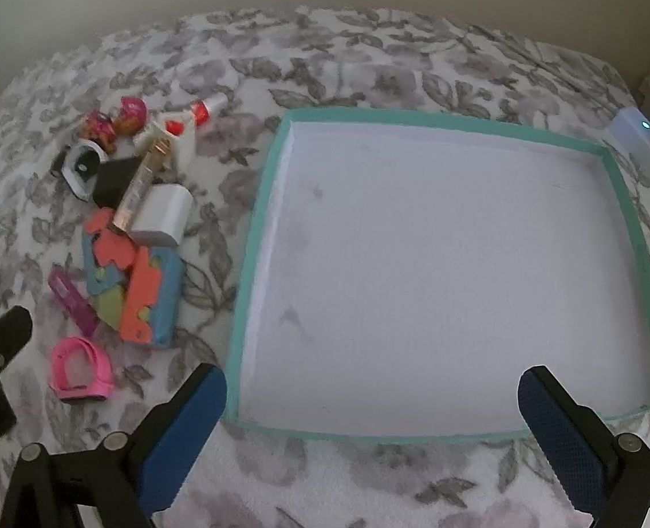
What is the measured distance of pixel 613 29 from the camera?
31.9 cm

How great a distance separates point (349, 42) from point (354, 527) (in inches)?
18.01

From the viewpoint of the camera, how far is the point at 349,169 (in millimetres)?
268

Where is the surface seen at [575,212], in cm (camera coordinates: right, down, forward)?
(20.6, -4.4, 23.7)

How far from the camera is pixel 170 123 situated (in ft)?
0.837

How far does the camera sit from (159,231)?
232 mm

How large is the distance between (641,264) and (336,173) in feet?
0.845

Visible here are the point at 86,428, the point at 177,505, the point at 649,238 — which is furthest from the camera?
the point at 649,238

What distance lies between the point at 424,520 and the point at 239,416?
0.126 meters

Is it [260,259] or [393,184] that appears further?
[393,184]

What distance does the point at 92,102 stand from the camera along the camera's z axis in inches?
14.62

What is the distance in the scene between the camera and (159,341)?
0.685ft

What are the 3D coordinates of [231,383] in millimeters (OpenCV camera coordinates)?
(-53, 66, 184)

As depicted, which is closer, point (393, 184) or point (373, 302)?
point (373, 302)

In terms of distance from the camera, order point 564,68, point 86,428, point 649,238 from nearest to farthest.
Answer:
point 86,428, point 649,238, point 564,68

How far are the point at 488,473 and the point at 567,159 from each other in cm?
27.1

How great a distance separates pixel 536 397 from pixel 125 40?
0.702m

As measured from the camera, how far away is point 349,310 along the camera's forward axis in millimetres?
220

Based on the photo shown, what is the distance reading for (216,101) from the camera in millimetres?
308

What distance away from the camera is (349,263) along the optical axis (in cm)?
23.4

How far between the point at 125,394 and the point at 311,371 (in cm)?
13.7

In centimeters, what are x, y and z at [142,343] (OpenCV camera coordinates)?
(-13.2, 5.6, 22.4)

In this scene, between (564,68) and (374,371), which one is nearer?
(374,371)
